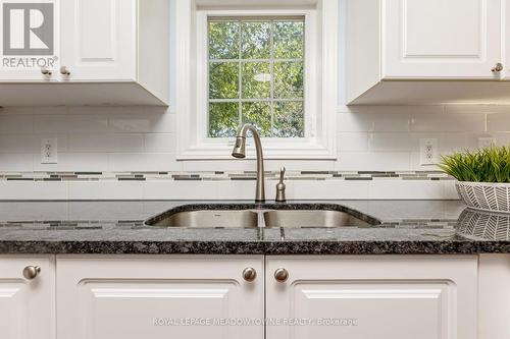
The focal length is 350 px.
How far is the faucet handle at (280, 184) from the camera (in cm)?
143.4
